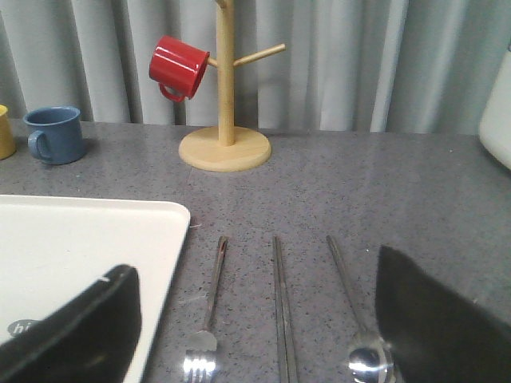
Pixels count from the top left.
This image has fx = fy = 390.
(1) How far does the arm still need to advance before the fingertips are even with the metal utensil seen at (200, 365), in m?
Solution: approx. 0.14m
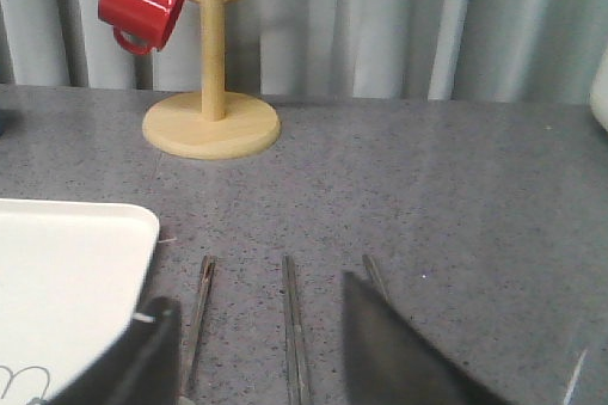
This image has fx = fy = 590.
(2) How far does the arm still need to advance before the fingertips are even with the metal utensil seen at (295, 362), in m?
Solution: approx. 0.20m
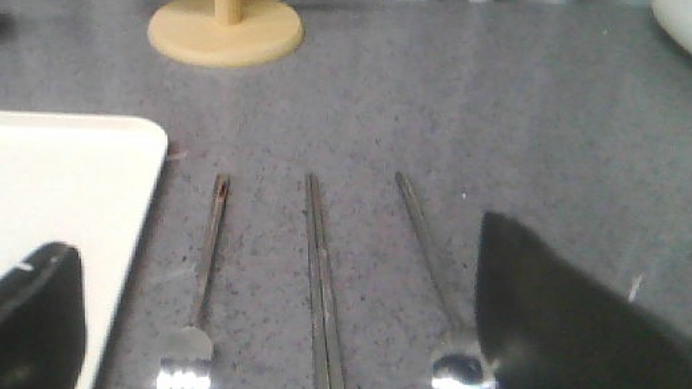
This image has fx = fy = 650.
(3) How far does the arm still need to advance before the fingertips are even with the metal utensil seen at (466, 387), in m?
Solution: approx. 0.15m
